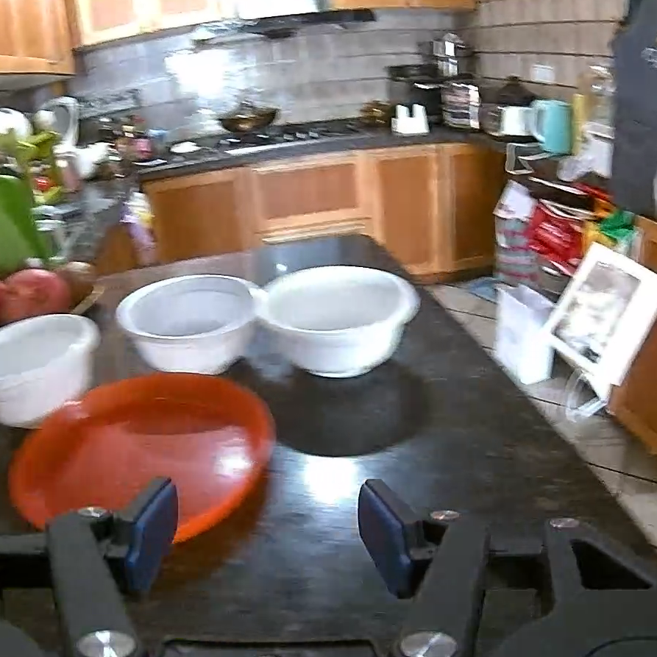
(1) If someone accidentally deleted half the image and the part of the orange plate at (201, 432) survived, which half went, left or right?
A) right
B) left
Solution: A
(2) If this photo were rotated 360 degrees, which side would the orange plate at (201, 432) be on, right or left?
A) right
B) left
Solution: B
